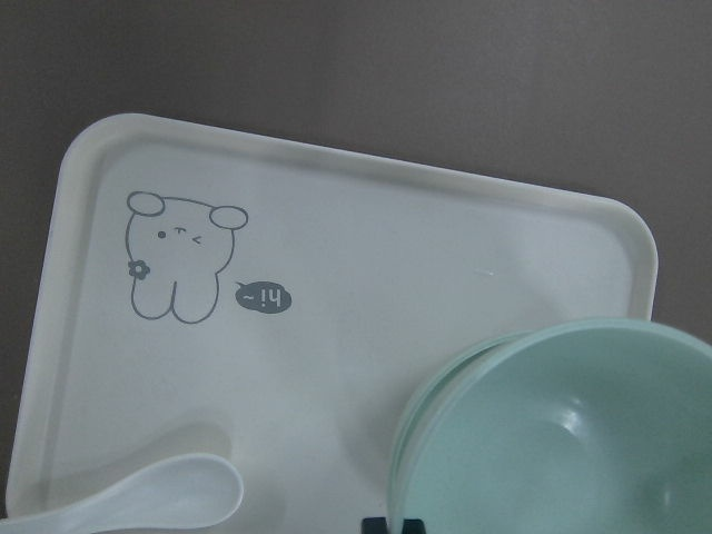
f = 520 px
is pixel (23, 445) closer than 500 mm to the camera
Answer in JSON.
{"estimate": true}
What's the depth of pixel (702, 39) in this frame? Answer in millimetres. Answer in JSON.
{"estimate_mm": 291}
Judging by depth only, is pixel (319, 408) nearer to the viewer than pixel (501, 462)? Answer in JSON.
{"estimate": false}
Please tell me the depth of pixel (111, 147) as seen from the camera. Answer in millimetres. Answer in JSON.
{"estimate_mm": 255}
